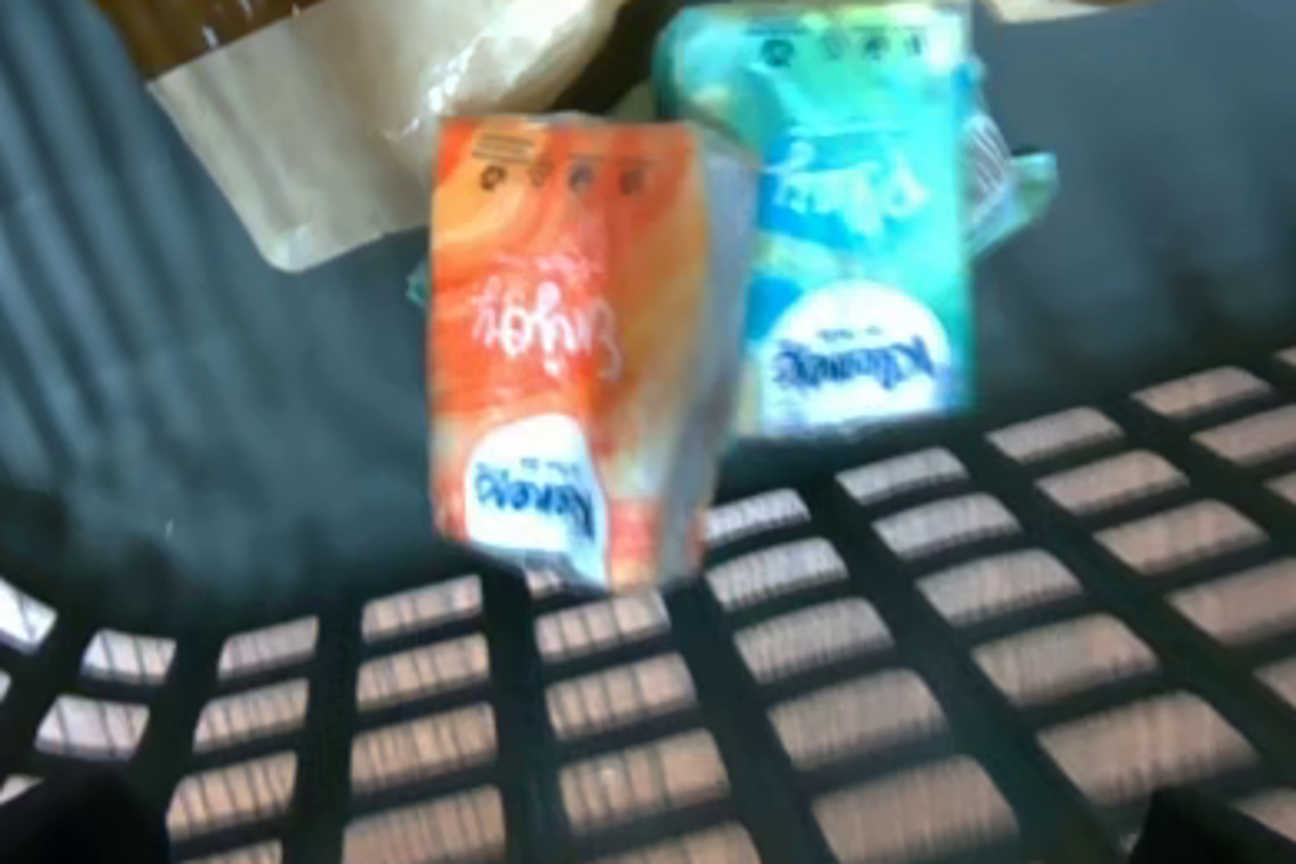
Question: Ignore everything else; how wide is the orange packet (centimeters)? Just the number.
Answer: 5.3

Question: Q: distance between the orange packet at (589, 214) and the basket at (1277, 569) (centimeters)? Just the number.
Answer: 13.3

